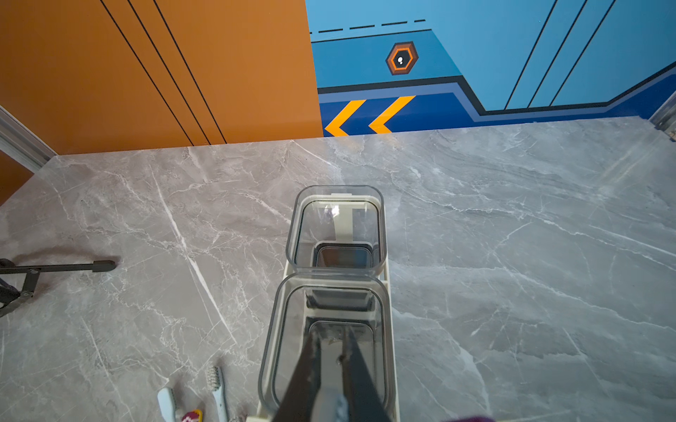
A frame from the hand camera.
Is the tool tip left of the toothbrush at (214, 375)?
no
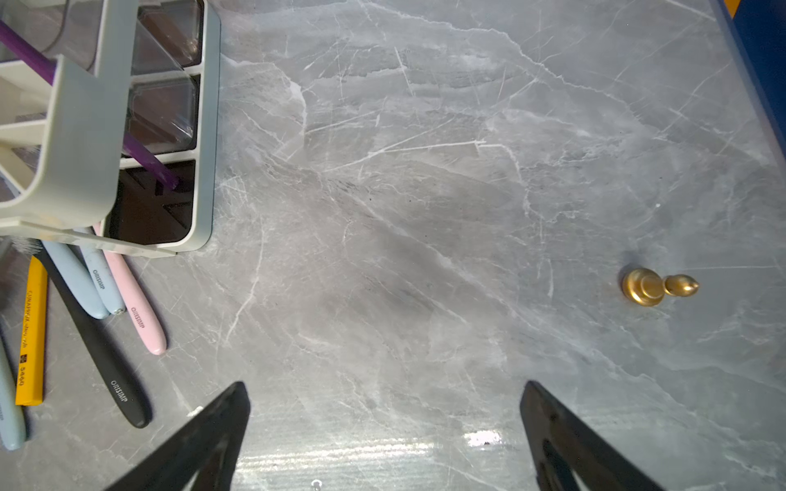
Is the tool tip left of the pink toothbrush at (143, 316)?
no
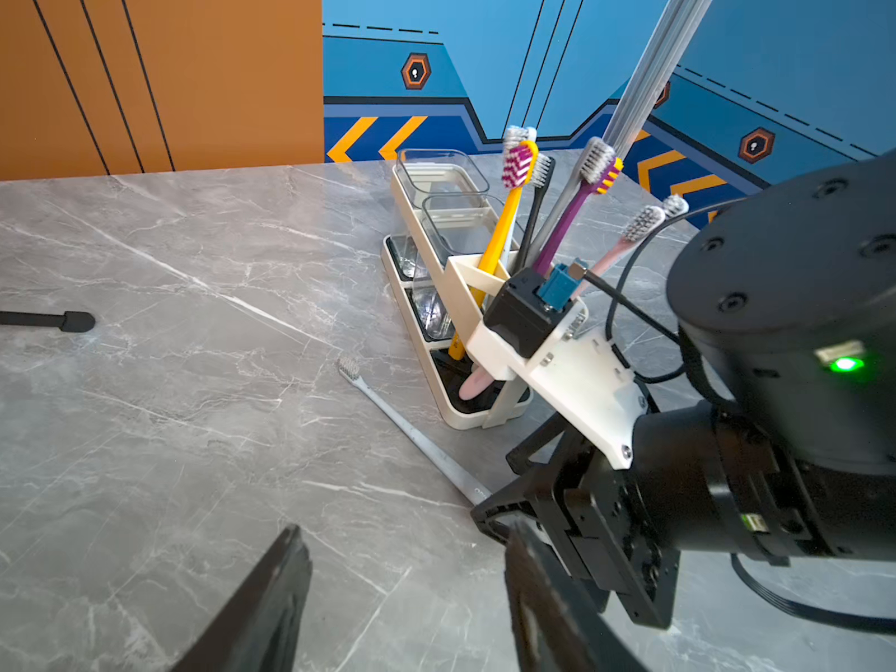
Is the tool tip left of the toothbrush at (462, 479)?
yes
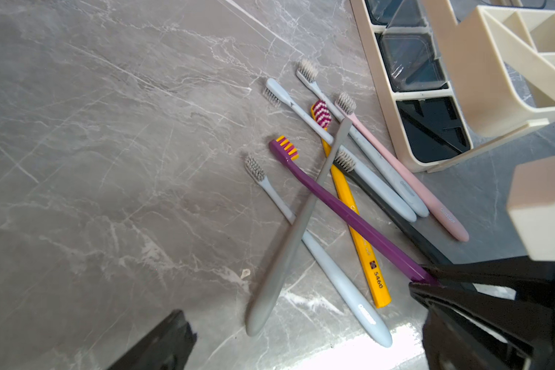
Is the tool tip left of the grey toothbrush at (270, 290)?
no
